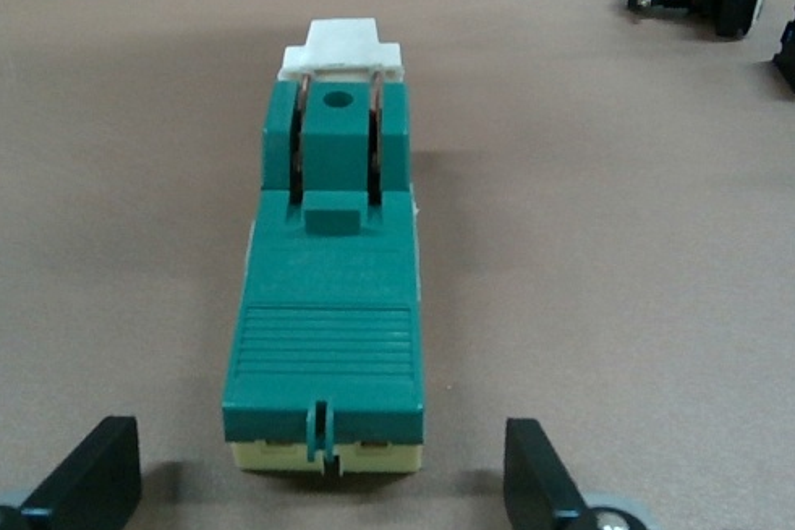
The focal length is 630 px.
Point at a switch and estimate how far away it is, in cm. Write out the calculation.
Location: (329, 310)
Edges: (250, 246), (416, 246)
Size in the image = 416 - 250 = 166 px
True size ≈ 4.3 cm
Distance = focal length * true size / size in the image = 630 * 4.3 / 166 = 16.3 cm
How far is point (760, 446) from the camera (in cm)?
15.5
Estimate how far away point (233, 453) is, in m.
0.145
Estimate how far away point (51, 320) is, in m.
0.184
